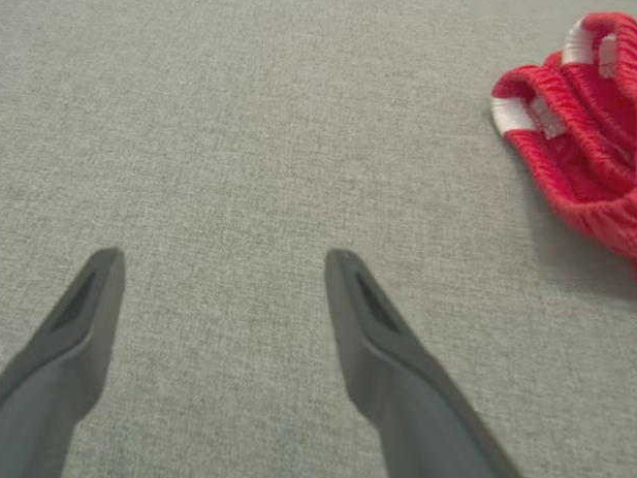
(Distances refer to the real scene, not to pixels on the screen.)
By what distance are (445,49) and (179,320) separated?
0.684 feet

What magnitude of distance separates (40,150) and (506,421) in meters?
0.18

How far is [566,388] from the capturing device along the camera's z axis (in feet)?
0.52

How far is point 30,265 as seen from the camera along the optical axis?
15.0 centimetres

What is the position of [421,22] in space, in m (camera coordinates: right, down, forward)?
(0.058, -0.123, 0.303)

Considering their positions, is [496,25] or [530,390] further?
[496,25]

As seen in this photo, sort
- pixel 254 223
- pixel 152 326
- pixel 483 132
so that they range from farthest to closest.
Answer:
1. pixel 483 132
2. pixel 254 223
3. pixel 152 326

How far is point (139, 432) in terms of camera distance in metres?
0.13

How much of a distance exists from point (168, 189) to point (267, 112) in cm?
6.3

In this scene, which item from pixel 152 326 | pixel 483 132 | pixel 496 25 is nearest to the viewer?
pixel 152 326

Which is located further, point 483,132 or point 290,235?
point 483,132

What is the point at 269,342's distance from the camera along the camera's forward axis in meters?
0.15

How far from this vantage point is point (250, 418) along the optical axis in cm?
13.6

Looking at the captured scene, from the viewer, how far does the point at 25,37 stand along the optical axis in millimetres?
241

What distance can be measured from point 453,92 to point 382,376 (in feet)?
0.63

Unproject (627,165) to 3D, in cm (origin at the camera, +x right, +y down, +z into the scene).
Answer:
(9.9, -2.4, 18.6)

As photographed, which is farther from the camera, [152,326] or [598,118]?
[598,118]

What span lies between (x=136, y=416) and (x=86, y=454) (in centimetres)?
1.6

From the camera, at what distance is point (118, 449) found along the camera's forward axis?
125 millimetres

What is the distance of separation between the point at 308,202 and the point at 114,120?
9.1 centimetres

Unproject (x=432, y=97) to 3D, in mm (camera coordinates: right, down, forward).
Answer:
(51, -64, 244)

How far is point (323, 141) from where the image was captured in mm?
211

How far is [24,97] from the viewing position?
20.5cm
